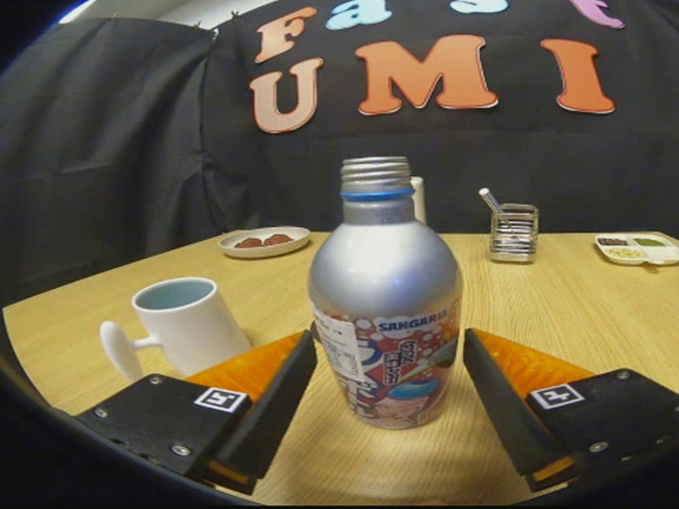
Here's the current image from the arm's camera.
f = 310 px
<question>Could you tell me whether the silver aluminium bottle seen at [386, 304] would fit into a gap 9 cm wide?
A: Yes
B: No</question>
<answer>A</answer>
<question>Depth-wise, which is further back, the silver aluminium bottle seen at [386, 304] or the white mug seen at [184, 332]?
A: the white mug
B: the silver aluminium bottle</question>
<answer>A</answer>
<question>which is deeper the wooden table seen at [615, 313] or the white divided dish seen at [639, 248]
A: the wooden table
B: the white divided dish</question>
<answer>B</answer>
